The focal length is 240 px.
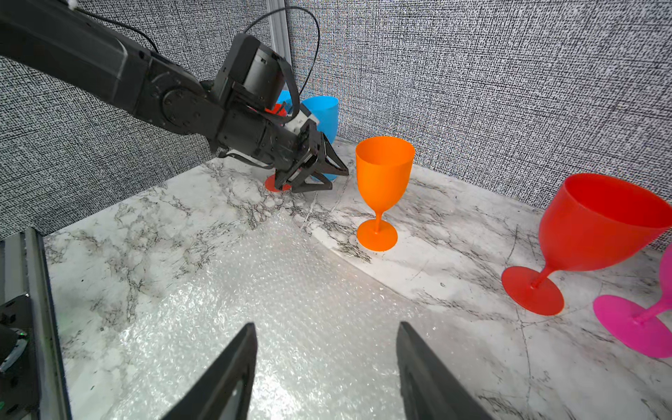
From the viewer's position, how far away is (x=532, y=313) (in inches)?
13.00

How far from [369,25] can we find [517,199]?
52.5 centimetres

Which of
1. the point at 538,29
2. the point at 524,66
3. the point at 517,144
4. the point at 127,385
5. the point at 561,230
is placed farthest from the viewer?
the point at 517,144

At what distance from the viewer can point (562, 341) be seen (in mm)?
302

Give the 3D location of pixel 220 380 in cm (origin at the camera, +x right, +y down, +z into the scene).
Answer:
(-3.0, 4.6, 6.6)

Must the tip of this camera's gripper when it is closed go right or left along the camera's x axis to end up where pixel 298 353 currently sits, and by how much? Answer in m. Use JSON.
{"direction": "left", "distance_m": 0.038}

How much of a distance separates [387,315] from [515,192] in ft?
1.334

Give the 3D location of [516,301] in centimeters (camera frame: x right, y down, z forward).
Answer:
(27.6, 13.4, 34.3)

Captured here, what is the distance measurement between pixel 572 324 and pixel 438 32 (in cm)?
53.1

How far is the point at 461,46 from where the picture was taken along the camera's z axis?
18.78 inches

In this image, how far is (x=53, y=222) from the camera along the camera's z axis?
0.544m

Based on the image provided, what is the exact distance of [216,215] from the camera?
0.535m

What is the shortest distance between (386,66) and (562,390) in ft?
2.100

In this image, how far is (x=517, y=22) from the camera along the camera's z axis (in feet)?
1.321

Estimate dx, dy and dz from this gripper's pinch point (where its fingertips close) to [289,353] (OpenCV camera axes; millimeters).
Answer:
(-50, 133, 214)

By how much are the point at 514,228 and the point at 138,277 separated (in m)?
0.700

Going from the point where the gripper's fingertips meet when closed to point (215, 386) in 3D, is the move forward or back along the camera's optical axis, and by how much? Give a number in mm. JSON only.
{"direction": "back", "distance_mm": 32}

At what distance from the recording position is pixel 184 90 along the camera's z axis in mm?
239

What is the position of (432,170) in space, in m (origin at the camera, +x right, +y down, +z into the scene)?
(0.274, -0.081, 0.613)

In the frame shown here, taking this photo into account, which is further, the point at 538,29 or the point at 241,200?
the point at 241,200

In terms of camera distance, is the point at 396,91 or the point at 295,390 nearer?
the point at 295,390

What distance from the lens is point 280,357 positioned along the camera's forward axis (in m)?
0.306

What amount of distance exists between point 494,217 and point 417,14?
0.434 metres

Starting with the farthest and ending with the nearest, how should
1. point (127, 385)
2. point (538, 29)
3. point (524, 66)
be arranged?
point (524, 66), point (538, 29), point (127, 385)

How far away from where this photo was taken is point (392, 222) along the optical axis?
48.3cm

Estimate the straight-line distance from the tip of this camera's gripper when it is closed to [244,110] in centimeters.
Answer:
26.5

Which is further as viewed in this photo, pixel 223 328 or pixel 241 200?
pixel 241 200
